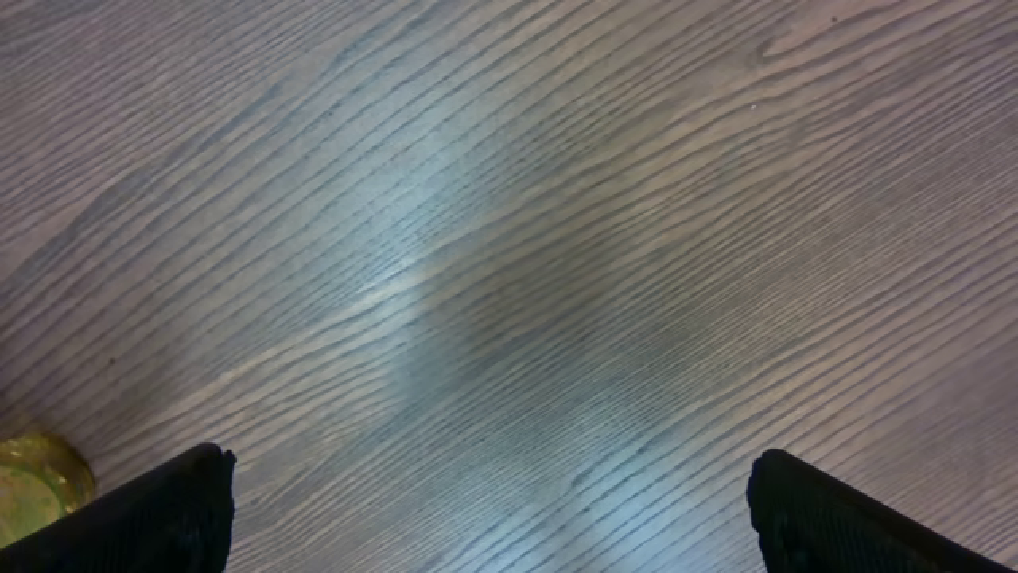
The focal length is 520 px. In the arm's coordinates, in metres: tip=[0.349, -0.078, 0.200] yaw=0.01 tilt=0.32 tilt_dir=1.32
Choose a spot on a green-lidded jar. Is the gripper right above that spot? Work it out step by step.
Green-lidded jar: at (48, 484)
Going straight down, the gripper lands at: (475, 300)
Error right in the image ≈ -0.219 m
Error up in the image ≈ -0.091 m
Image right, in the arm's axes = (cos(yaw), sin(yaw)) = (cos(0.01), sin(0.01)) = (1.000, 0.010)
Image up, in the arm's axes = (-sin(yaw), cos(yaw)) = (-0.010, 1.000)
Move = error right · image right + error up · image up = -0.219 · (1.000, 0.010) + (-0.091) · (-0.010, 1.000) = (-0.218, -0.093) m
Target = tip + move = (0.349, -0.078) + (-0.218, -0.093) = (0.131, -0.171) m
Distance to move = √((-0.218)² + (-0.093)²) = 0.237 m
Lined up (within 0.02 m)? 0.237 ≥ 0.02, so no
